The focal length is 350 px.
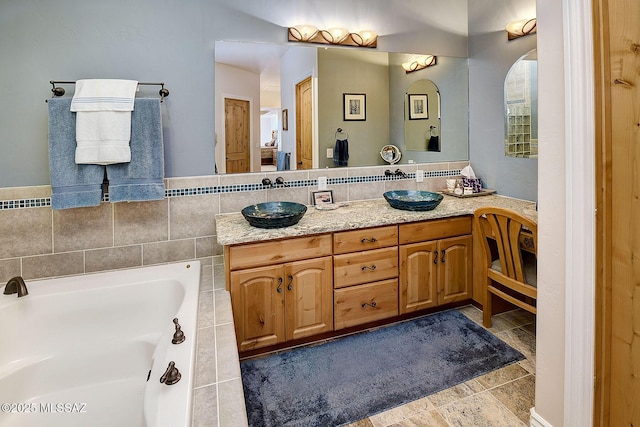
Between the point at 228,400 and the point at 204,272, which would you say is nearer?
the point at 228,400

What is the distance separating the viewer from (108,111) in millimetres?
2059

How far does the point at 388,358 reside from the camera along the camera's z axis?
2170mm

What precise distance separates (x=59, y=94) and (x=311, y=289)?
193 cm

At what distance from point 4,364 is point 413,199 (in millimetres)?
2767

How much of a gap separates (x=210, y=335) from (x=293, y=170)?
1.46 metres

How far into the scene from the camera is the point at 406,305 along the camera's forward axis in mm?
2533

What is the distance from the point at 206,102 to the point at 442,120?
214 cm

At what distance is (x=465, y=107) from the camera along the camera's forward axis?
328cm

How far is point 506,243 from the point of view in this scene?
2.18m

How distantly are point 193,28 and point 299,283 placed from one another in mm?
1853

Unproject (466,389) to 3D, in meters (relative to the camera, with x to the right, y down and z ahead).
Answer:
(0.79, 0.95, 1.87)

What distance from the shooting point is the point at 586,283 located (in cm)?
125

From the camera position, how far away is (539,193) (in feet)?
4.74

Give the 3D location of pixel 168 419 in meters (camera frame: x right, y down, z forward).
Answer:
(-0.47, 0.63, 1.07)

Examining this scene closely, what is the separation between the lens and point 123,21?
2.20 metres

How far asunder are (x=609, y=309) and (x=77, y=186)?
2.61m

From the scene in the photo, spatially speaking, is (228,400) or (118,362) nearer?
(228,400)

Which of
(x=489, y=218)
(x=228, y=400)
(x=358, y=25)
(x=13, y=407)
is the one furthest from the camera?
(x=358, y=25)

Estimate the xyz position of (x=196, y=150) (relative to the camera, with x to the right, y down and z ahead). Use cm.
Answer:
(-87, -44, 245)

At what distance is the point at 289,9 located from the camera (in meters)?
2.62

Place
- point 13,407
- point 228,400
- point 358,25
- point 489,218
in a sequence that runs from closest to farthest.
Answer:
1. point 228,400
2. point 13,407
3. point 489,218
4. point 358,25

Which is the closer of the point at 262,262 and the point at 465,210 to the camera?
the point at 262,262
